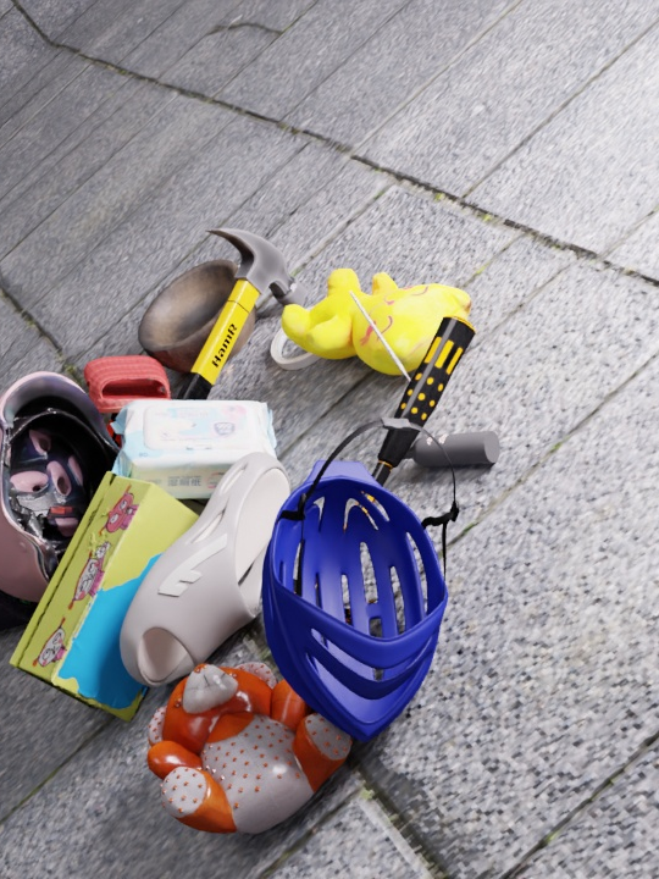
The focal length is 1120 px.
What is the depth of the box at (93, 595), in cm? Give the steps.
Edge pixels: (165, 491), (66, 692)
True size ≈ 22.6 cm
Size in the image = √((165 − 66)² + (692 − 491)²) = 224 px
Depth = focal length × true size ÷ size in the image = 1120 × 22.6 ÷ 224 = 113.0 cm
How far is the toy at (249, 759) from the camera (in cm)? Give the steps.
Edge pixels: (288, 683), (170, 816)
True size ≈ 15.1 cm
Size in the image = √((288 − 170)² + (816 − 683)²) = 178 px
Depth = focal length × true size ÷ size in the image = 1120 × 15.1 ÷ 178 = 95.0 cm
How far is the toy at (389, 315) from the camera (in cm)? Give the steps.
Edge pixels: (281, 332), (470, 298)
True size ≈ 20.8 cm
Size in the image = √((470 − 281)² + (332 − 298)²) = 192 px
Depth = focal length × true size ÷ size in the image = 1120 × 20.8 ÷ 192 = 121.3 cm
